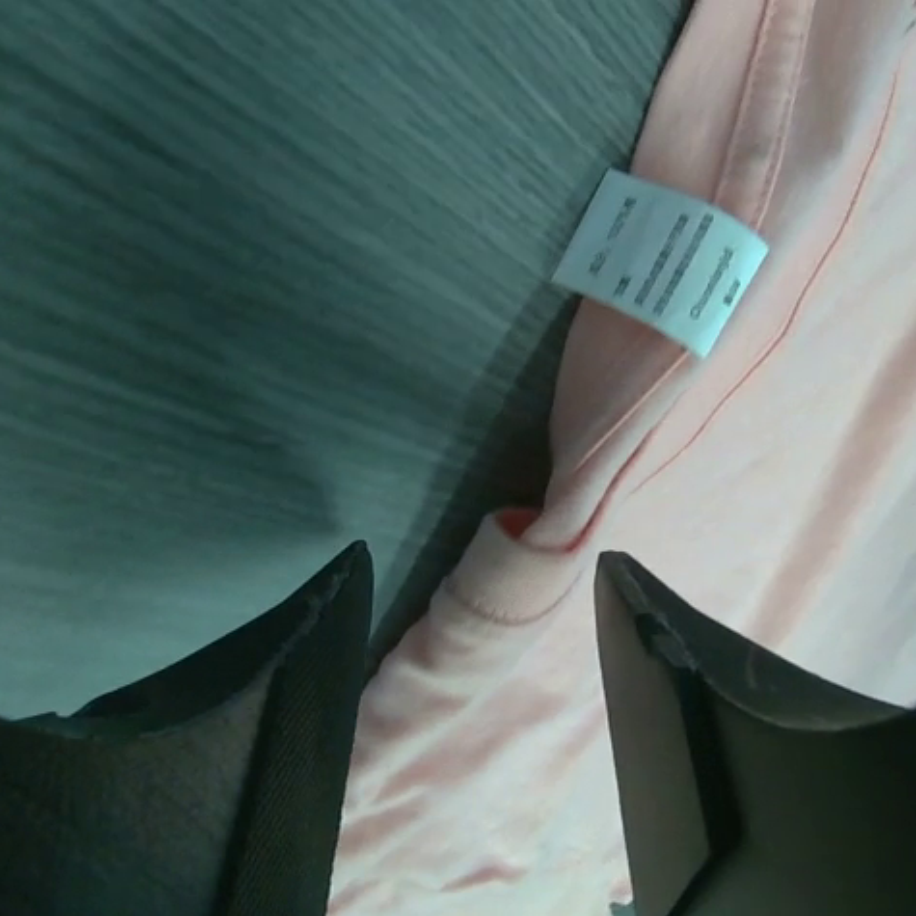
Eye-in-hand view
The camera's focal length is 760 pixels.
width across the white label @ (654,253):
3.4cm
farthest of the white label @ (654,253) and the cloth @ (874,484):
the cloth
